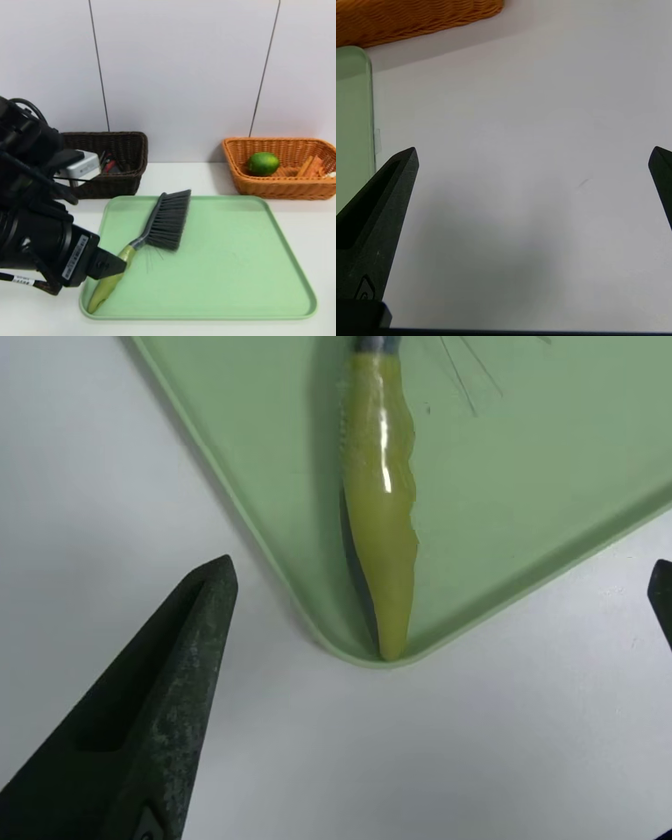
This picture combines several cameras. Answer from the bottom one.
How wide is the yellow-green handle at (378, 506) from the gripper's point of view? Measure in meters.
The estimated width of the yellow-green handle at (378, 506) is 0.025 m.
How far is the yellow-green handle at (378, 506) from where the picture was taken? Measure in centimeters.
The camera is separated from the yellow-green handle at (378, 506) by 21.0 cm.
